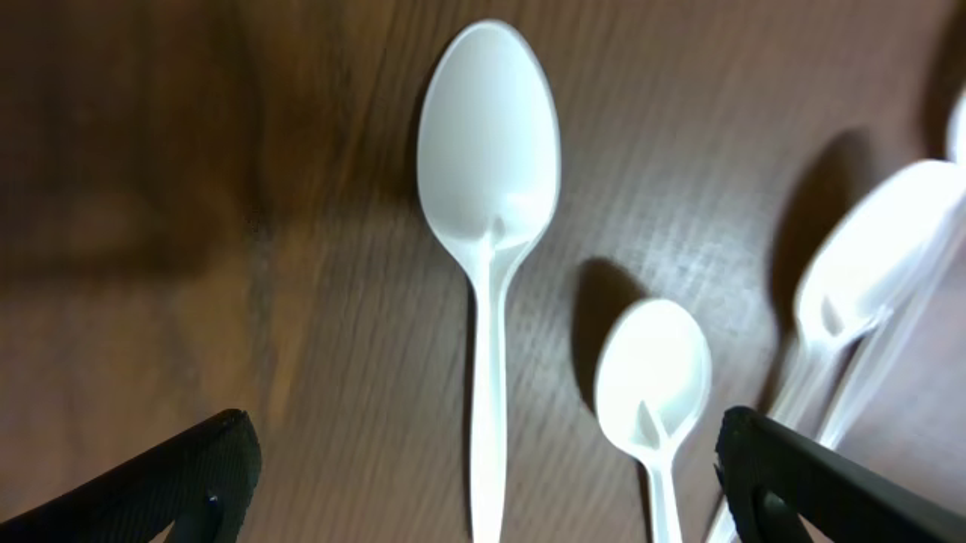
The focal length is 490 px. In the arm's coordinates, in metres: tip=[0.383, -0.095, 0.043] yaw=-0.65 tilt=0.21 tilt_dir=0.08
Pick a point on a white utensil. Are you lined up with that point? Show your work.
White utensil: at (864, 270)
Spot straight below the gripper: (450, 333)
Offset right in the picture ≈ 0.138 m
Offset up in the picture ≈ 0.014 m
Picture right, in the arm's axes = (cos(yaw), sin(yaw)) = (cos(-0.65), sin(-0.65)) = (0.796, -0.605)
Picture up, in the arm's axes = (-sin(yaw), cos(yaw)) = (0.605, 0.796)
Move = offset right × picture right + offset up × picture up = 0.138 × (0.796, -0.605) + 0.014 × (0.605, 0.796) = (0.118, -0.072) m
New position = tip + move = (0.383, -0.095) + (0.118, -0.072) = (0.501, -0.167) m
Length of the move = √(0.118² + (-0.072)²) = 0.138 m
Lined up (within 0.02 m)? 0.138 ≥ 0.02, so no
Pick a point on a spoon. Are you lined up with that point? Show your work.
Spoon: at (652, 389)
Spot straight below the gripper: (450, 333)
Offset right in the picture ≈ 0.065 m
Offset up in the picture ≈ -0.023 m
Picture right, in the arm's axes = (cos(yaw), sin(yaw)) = (cos(-0.65), sin(-0.65)) = (0.796, -0.605)
Picture up, in the arm's axes = (-sin(yaw), cos(yaw)) = (0.605, 0.796)
Move = offset right × picture right + offset up × picture up = 0.065 × (0.796, -0.605) + (-0.023) × (0.605, 0.796) = (0.038, -0.058) m
New position = tip + move = (0.383, -0.095) + (0.038, -0.058) = (0.421, -0.153) m
Length of the move = √(0.038² + (-0.058)²) = 0.069 m
Lined up (within 0.02 m)? 0.069 ≥ 0.02, so no
